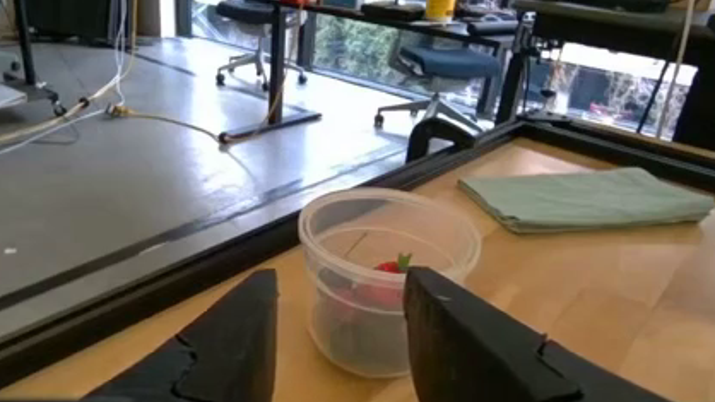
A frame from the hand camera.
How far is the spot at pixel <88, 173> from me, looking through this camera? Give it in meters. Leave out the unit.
2.39
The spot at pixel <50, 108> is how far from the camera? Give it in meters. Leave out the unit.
3.07
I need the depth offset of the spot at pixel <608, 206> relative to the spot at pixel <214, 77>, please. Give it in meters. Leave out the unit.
-3.34
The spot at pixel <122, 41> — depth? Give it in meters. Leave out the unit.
4.37
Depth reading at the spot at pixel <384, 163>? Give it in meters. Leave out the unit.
2.86
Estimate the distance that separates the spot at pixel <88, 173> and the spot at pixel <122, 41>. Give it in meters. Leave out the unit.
2.42
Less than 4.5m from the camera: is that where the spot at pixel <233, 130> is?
Yes
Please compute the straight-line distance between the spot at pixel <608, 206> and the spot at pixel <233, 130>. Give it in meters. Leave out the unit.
2.62
